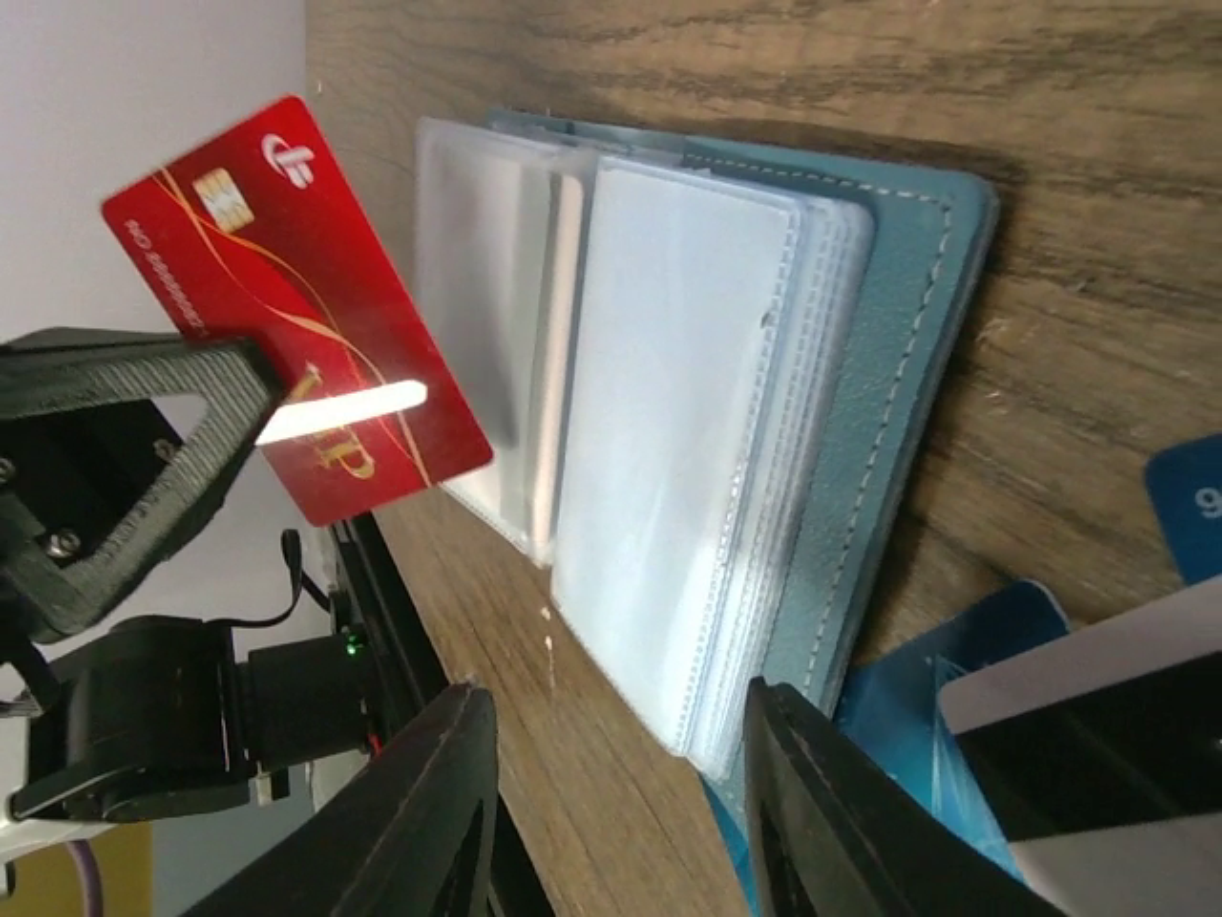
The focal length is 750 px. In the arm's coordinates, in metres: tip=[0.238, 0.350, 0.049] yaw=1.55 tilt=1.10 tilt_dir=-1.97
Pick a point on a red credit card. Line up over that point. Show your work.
Red credit card: at (249, 237)
Spot straight below the gripper: (795, 683)
Gap right in the picture ≈ -0.095 m
Gap up in the picture ≈ 0.074 m
Picture right, in the arm's axes = (cos(yaw), sin(yaw)) = (cos(1.55), sin(1.55)) = (0.021, 1.000)
Picture up, in the arm's axes = (-sin(yaw), cos(yaw)) = (-1.000, 0.021)
Move = gap right × picture right + gap up × picture up = -0.095 × (0.021, 1.000) + 0.074 × (-1.000, 0.021) = (-0.076, -0.093) m
Target = tip + move = (0.238, 0.350) + (-0.076, -0.093) = (0.162, 0.257) m
Distance to move = √((-0.076)² + (-0.093)²) = 0.120 m
Lined up before moving (within 0.02 m)? 0.120 ≥ 0.02, so no
